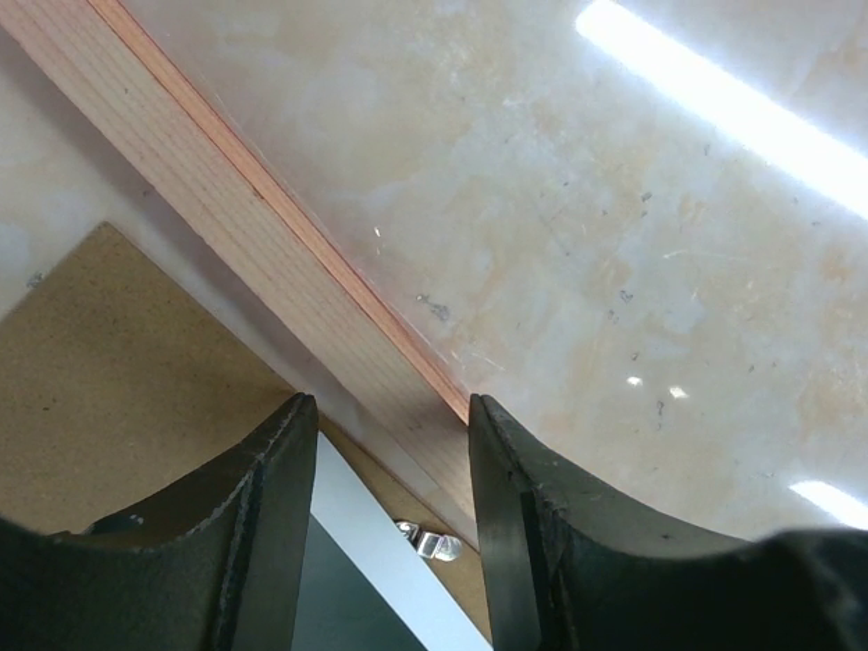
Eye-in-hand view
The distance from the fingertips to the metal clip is 5.4 cm.
